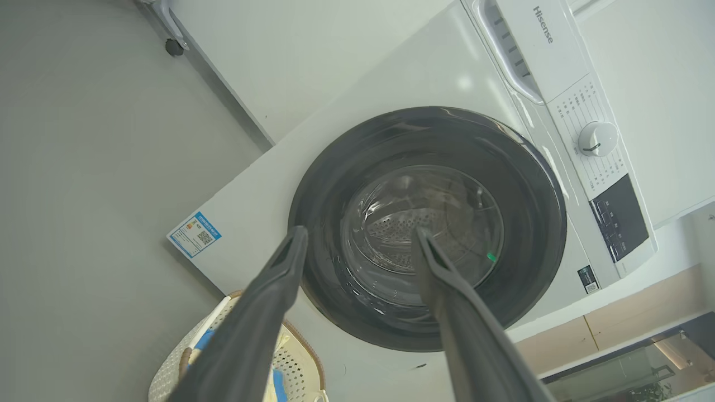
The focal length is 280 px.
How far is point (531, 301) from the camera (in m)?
0.493
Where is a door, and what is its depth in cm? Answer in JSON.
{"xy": [530, 223], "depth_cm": 46.2}
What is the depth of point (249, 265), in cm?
56.7
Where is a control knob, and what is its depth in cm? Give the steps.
Location: (597, 138)
Endpoints: (578, 139), (618, 139)
Apparent size = 618 − 578 = 40 px
Real size ≈ 6.7 cm
Distance = focal length × real size / apparent size = 280 × 6.7 / 40 = 46.9 cm
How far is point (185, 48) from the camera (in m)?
1.087
